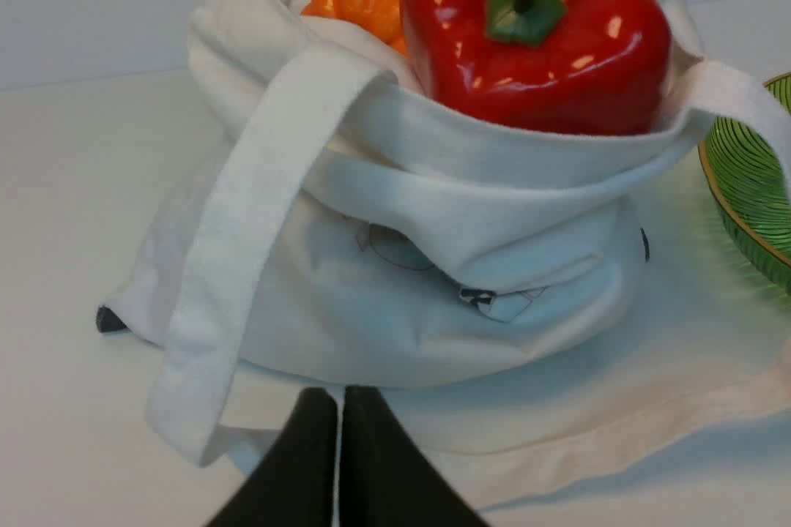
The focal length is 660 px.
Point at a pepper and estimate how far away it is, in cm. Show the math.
Location: (535, 63)
Opposite edges: (413, 68), (667, 68)
Apparent size = 667 - 413 = 254 px
Real size ≈ 7.5 cm
Depth = focal length * real size / apparent size = 660 * 7.5 / 254 = 19.5 cm
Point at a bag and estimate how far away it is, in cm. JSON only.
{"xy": [425, 307], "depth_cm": 26.2}
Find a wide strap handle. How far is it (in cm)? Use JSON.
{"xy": [249, 242], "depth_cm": 17.3}
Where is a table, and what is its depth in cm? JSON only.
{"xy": [568, 398], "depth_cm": 29.1}
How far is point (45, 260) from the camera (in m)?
0.377
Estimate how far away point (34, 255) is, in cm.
38.0
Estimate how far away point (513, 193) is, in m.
0.205
